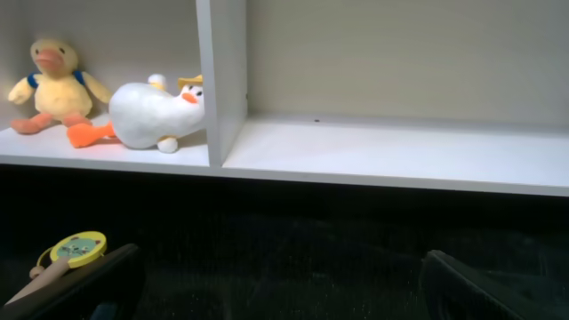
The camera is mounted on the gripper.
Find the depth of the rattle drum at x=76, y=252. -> Estimated at 29.5 centimetres.
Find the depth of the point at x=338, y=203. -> Estimated at 40.2 centimetres.
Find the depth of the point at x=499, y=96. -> Estimated at 42.3 centimetres.
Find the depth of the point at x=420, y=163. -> Estimated at 32.8 centimetres.
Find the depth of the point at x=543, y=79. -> Estimated at 41.0 centimetres.
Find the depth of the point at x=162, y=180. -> Estimated at 45.2 centimetres.
